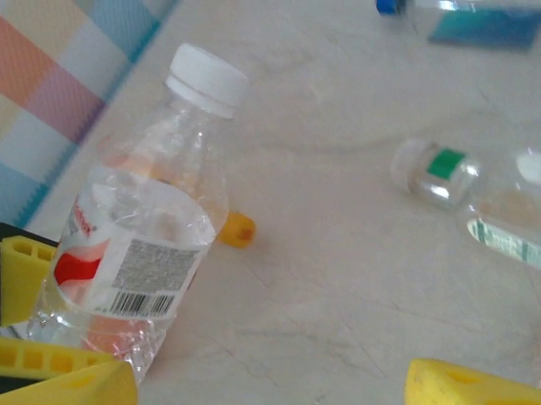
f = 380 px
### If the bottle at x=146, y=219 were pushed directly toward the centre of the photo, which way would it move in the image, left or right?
right

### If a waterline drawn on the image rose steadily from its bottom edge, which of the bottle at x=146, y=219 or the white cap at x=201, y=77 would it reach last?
the white cap

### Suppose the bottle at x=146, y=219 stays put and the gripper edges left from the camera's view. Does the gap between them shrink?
yes

